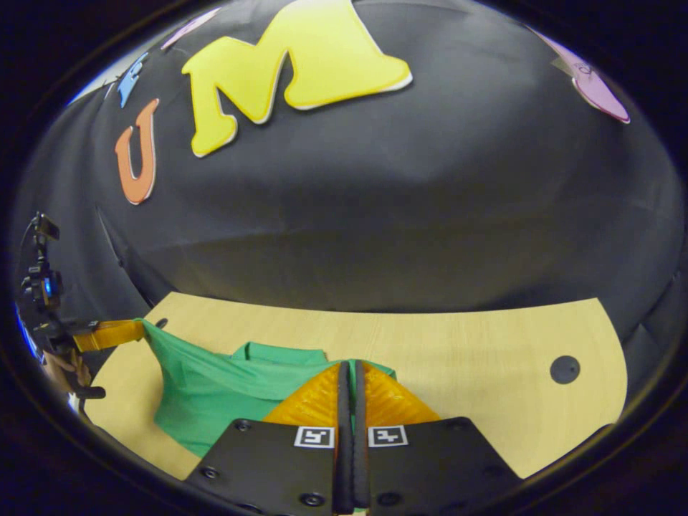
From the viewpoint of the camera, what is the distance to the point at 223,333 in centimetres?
40.4

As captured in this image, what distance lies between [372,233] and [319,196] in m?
0.088

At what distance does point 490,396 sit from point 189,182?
599mm

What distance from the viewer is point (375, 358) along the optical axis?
0.981ft

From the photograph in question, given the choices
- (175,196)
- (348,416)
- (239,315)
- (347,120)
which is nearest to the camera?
(348,416)

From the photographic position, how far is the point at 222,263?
0.421 meters

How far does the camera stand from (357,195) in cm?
26.8

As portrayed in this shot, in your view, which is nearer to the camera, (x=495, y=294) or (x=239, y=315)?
(x=495, y=294)

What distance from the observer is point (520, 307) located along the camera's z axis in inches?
11.84

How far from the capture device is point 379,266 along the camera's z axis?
0.325 metres

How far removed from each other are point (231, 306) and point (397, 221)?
0.434 meters

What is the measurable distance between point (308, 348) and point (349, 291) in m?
0.127

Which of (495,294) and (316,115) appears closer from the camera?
(316,115)

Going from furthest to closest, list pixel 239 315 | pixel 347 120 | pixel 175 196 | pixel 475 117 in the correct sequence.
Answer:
1. pixel 239 315
2. pixel 175 196
3. pixel 347 120
4. pixel 475 117

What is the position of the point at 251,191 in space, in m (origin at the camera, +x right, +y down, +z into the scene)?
(-0.136, -0.112, 0.308)

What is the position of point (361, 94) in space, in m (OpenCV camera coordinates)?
(0.019, -0.211, 0.198)

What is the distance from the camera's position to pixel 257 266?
0.397 m

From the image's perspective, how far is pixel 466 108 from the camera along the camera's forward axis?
16.9cm

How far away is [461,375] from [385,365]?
4.25 inches

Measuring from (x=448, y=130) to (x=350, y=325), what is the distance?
353 millimetres

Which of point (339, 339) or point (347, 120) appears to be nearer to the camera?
point (347, 120)

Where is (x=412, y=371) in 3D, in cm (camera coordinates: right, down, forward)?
(9.1, 17.2, 26.3)

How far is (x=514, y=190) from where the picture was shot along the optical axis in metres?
0.203
